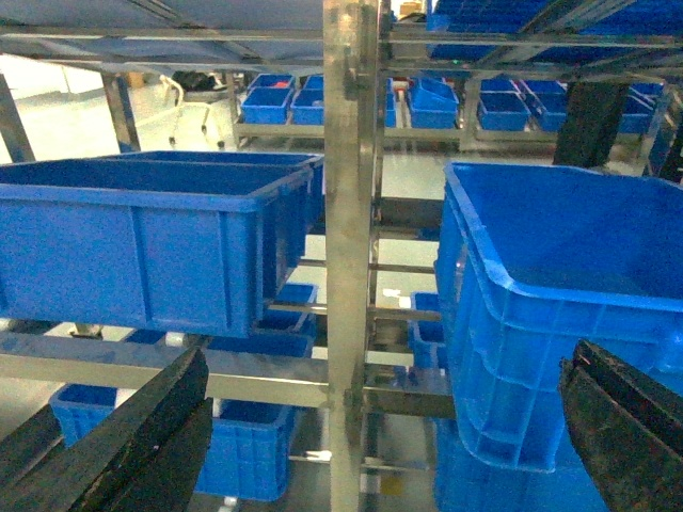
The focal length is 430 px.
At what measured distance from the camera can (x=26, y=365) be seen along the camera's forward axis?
1.651 ft

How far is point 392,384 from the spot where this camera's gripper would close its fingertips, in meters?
0.385

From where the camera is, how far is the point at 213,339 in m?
0.608

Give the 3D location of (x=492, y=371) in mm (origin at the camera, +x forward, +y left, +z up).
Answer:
(324, -104, -80)

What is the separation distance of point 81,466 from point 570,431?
0.100 metres

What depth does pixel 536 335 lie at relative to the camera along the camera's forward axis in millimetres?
295

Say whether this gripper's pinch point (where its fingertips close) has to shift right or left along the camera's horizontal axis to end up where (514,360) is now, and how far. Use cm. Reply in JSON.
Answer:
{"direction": "right", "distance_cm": 10.7}

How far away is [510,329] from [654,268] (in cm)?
47.7

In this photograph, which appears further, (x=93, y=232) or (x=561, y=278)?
(x=561, y=278)

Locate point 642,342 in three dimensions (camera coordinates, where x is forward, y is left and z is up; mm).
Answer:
(286, -192, -52)

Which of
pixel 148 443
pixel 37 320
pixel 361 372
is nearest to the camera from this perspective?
pixel 148 443

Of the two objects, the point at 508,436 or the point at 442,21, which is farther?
the point at 442,21

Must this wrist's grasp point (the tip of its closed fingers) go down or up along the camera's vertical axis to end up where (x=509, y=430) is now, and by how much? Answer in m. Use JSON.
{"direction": "down", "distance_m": 0.107}

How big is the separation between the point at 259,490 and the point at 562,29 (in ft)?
2.834

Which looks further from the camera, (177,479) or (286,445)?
(286,445)

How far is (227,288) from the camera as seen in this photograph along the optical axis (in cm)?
49.9

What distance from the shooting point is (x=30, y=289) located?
53.1cm

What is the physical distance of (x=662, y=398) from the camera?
0.080 meters

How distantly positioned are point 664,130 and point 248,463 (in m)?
1.122

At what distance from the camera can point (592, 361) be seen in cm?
9.0

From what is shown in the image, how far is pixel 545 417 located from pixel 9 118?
4.411ft

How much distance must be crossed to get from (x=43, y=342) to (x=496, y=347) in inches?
20.47

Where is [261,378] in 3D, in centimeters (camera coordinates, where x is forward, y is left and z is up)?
(47.3, 10.0, -12.4)

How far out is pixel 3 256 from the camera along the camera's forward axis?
519 mm

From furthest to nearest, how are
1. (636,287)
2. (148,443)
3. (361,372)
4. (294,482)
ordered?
(294,482) → (636,287) → (361,372) → (148,443)

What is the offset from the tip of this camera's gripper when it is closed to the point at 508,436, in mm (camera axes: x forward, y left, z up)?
(236, -112, -112)

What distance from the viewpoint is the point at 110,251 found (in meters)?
0.498
